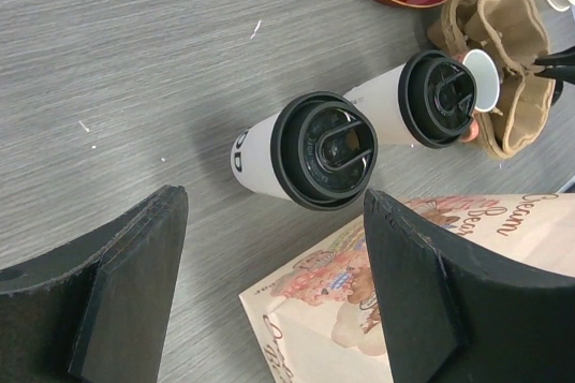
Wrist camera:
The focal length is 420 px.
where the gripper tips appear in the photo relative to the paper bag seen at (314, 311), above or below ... above
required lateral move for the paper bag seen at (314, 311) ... right
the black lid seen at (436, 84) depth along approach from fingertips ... 193mm
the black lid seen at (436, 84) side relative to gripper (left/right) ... right
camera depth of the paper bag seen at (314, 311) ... 303mm
